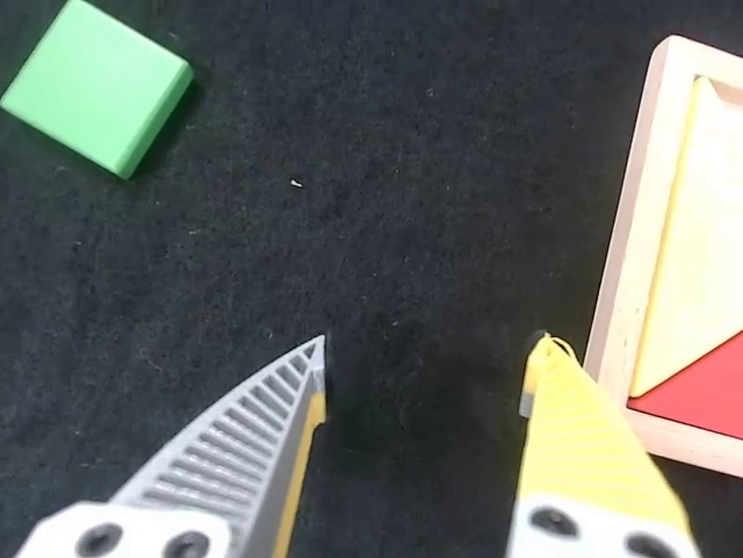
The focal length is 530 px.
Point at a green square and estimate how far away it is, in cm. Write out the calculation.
Position in the image: (100, 87)
Endpoints: (34, 49), (163, 125)
Size in the image = sqrt((163 - 34)^2 + (125 - 49)^2) = 150 px
Real size ≈ 3.8 cm
Distance = focal length * real size / size in the image = 530 * 3.8 / 150 = 13.4 cm
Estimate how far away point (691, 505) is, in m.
0.15
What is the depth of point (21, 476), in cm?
13.6
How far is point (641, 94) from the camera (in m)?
0.16
